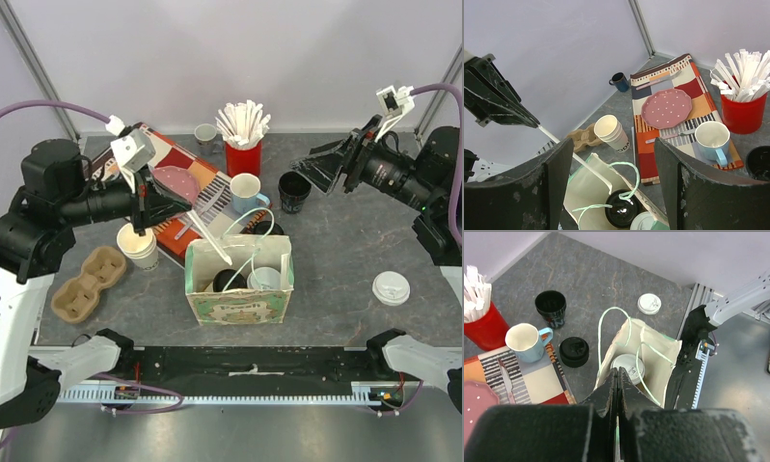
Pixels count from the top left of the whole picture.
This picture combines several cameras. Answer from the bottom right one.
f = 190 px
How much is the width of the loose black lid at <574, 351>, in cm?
Best guess: 8.7 cm.
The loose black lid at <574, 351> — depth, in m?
The depth is 0.558 m.
